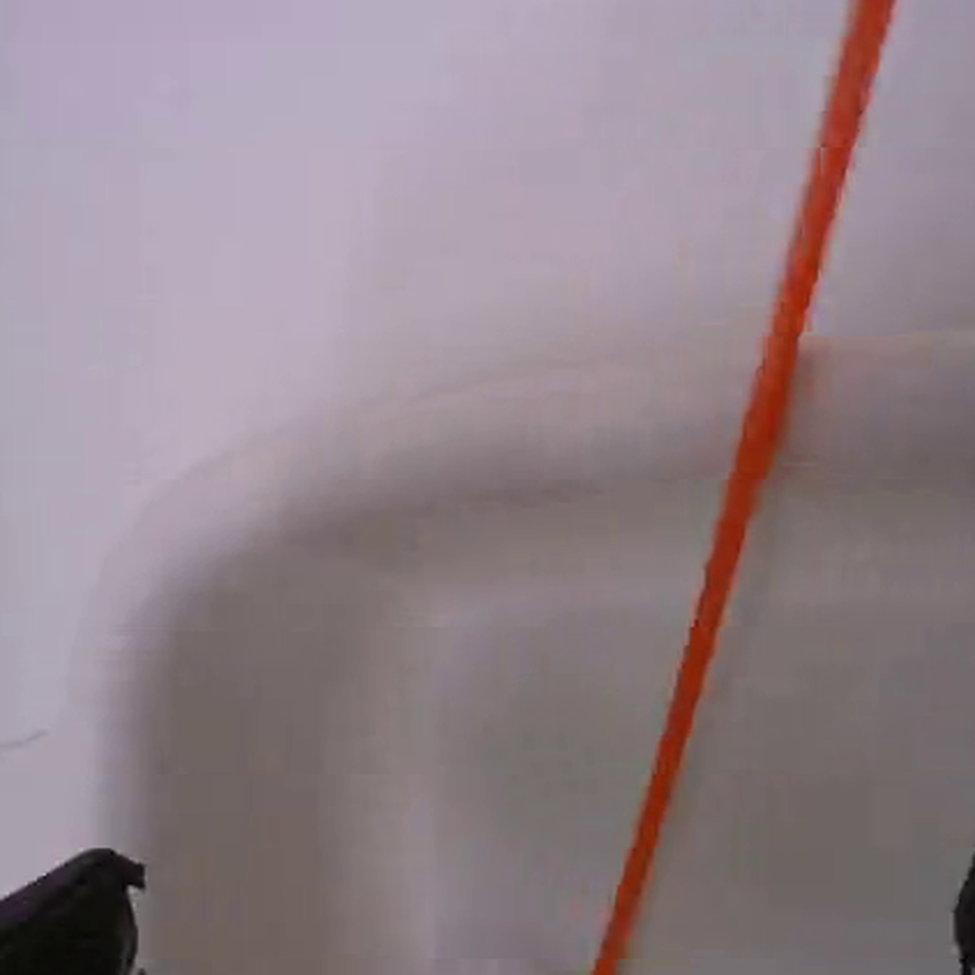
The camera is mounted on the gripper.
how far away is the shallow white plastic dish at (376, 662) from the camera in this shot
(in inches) approx. 5.8 inches
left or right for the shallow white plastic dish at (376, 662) left
